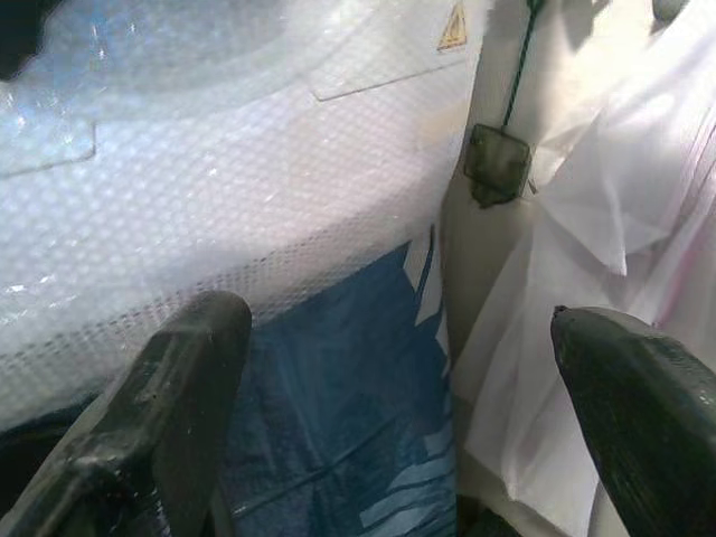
Looking at this photo, what's the depth of the surface at x=544, y=36, in cm? Use a full sentence. The photo places the surface at x=544, y=36 at a depth of 44.9 cm.
Now find how far the surface at x=544, y=36 is from the surface at x=84, y=87. (in cm) Use a full sentence. Measured point to point, the surface at x=84, y=87 and the surface at x=544, y=36 are 41.7 cm apart.
distance from camera to the surface at x=84, y=87, in cm? Use a full sentence. The estimated depth of the surface at x=84, y=87 from the camera is 22.6 cm.
Estimate the distance that separates the surface at x=238, y=102 and the surface at x=266, y=81. (in cm) Use a full sentence. The real-world distance between the surface at x=238, y=102 and the surface at x=266, y=81 is approximately 2.2 cm.
Who is nearer to the camera, the surface at x=266, y=81 or the surface at x=614, y=336? Use a full sentence. Between the surface at x=266, y=81 and the surface at x=614, y=336, the one closer to the camera is the surface at x=614, y=336.
